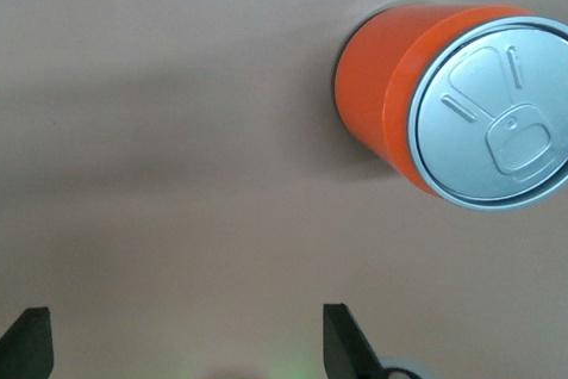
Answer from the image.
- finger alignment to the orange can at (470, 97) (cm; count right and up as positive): [21.8, 7.3]
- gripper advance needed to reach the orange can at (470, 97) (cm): 21.7
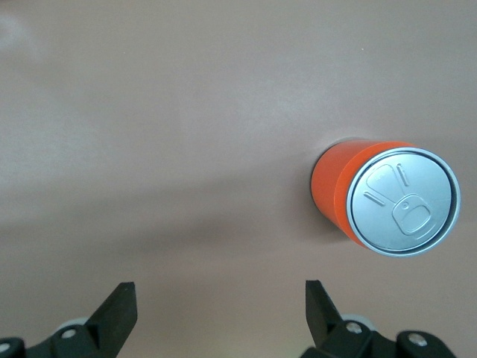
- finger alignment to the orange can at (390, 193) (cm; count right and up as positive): [23.3, 1.0]
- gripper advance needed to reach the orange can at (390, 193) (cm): 25.7
